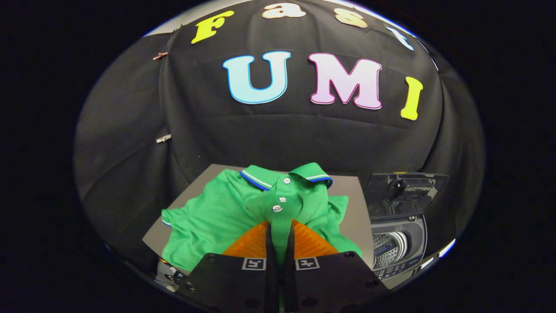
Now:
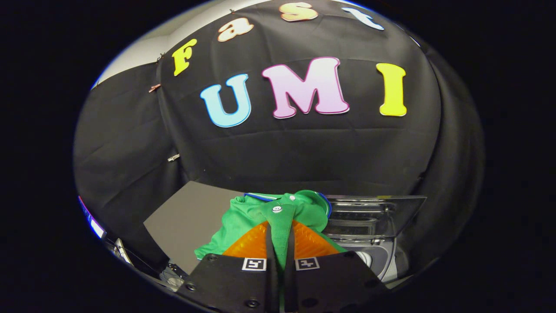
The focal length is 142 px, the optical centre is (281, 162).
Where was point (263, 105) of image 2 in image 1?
[301, 88]
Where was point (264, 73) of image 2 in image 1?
[311, 56]
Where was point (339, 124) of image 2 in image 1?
[368, 119]
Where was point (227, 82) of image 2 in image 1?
[264, 56]
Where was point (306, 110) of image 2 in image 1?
[345, 100]
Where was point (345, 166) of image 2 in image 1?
[364, 159]
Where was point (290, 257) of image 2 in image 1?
on the gripper
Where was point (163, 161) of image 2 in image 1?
[151, 142]
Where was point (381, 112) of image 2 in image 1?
[401, 114]
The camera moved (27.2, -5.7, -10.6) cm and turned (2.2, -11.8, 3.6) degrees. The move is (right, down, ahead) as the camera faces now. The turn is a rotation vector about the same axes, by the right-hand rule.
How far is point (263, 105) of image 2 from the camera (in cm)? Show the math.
Same point in image 1: (301, 88)
Lens distortion: too large to triangulate
Estimated depth: about 64.9 cm
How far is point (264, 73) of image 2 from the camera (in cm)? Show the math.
Same point in image 1: (311, 56)
Lens distortion: too large to triangulate
Estimated depth: about 54.7 cm
